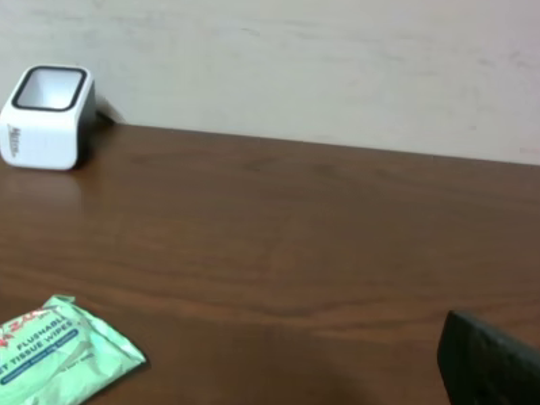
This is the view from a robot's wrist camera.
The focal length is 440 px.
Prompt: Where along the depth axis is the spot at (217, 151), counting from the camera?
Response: 21.9 inches

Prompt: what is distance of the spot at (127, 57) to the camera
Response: 21.8 inches

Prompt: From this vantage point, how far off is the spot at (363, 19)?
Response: 21.3 inches

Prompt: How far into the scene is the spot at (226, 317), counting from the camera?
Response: 12.6 inches

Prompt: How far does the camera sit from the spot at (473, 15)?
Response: 21.5 inches

